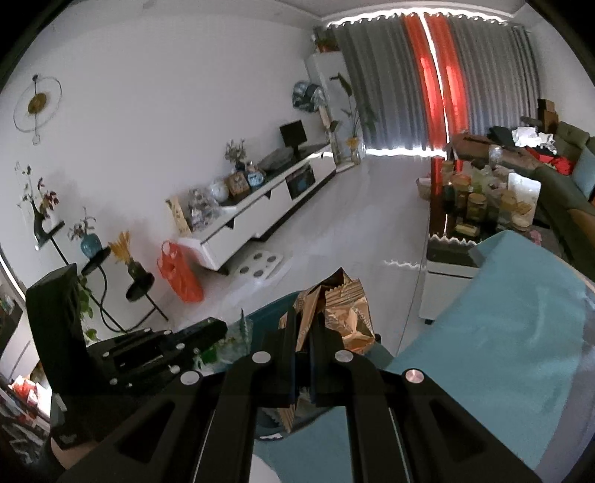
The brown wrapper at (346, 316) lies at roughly 0.111 metres from the camera.
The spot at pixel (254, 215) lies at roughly 1.752 metres from the camera.
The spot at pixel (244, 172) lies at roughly 1.862 metres from the camera.
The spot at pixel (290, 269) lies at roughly 1.527 metres from the camera.
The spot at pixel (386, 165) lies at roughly 2.735 metres from the camera.
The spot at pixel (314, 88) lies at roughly 2.413 metres from the camera.
